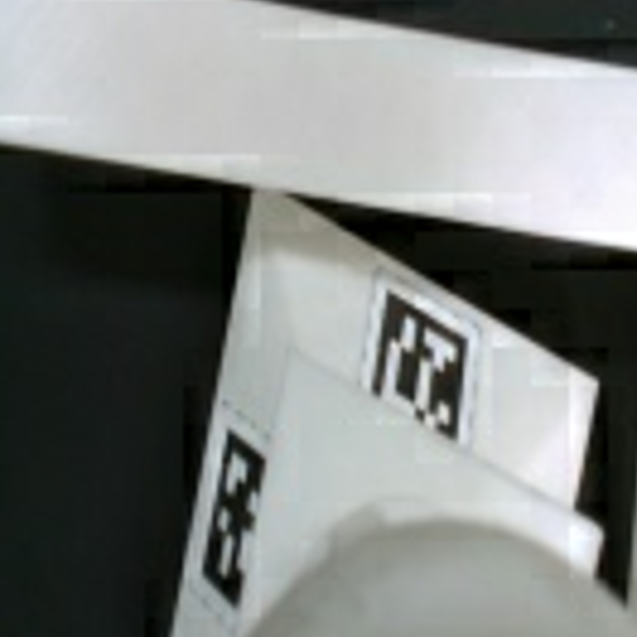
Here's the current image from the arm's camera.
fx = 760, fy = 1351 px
how far away is pixel (x=74, y=595) from pixel (x=234, y=528)
(Unit: centimeters) 4.7
Which is further into the scene, pixel (x=557, y=330) or pixel (x=460, y=195)? pixel (x=557, y=330)
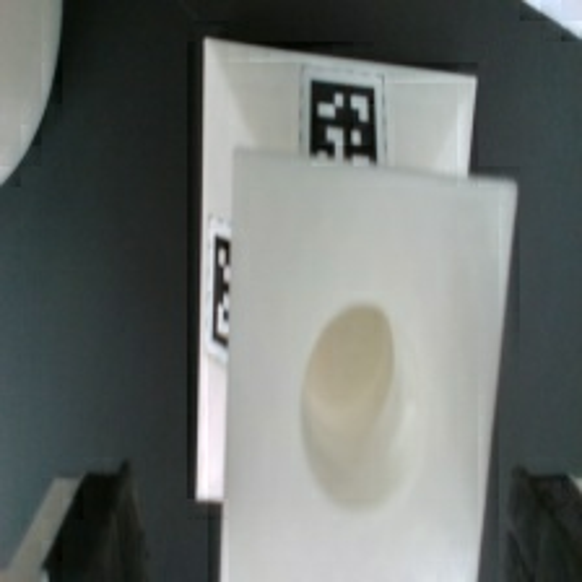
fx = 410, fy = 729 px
how far away is pixel (x=396, y=471) from pixel (x=100, y=344)
(Unit: centimeters) 10.9
Which is further into the scene, pixel (x=409, y=463) or pixel (x=100, y=344)? pixel (x=100, y=344)
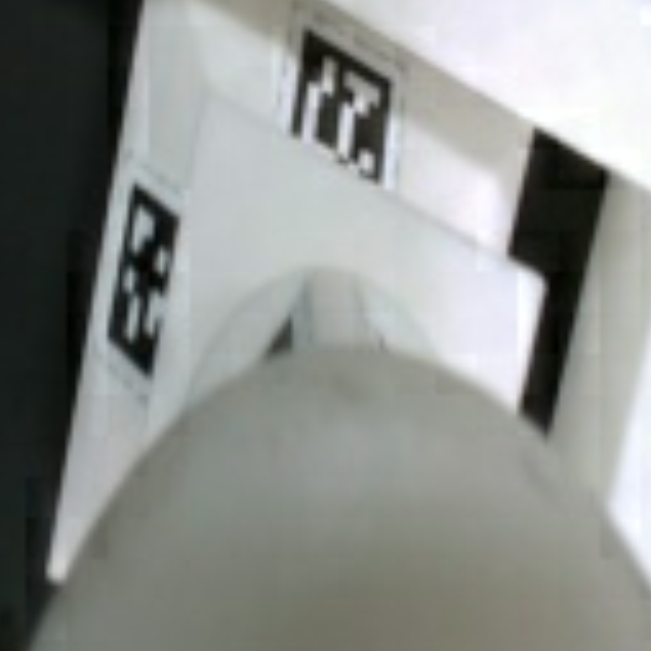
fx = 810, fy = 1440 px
how far away is pixel (x=192, y=187) from pixel (x=417, y=284)
(Unit: centimeters) 3.5
Which is further into the scene, pixel (x=417, y=284) or pixel (x=597, y=115)? pixel (x=597, y=115)
